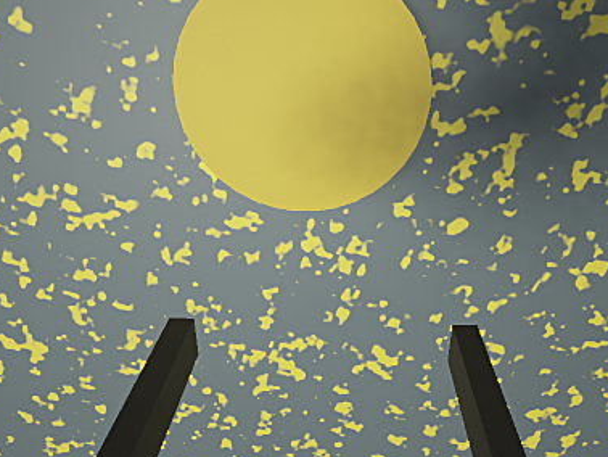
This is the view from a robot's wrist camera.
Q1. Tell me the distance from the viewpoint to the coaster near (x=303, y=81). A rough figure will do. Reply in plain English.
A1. Somewhere near 20 centimeters.

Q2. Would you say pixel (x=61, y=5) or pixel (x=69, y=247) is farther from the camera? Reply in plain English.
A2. Pixel (x=69, y=247).

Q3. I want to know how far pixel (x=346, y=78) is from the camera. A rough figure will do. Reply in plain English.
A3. Approximately 20 centimeters.

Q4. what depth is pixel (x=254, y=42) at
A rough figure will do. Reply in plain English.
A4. Somewhere near 19 centimeters.

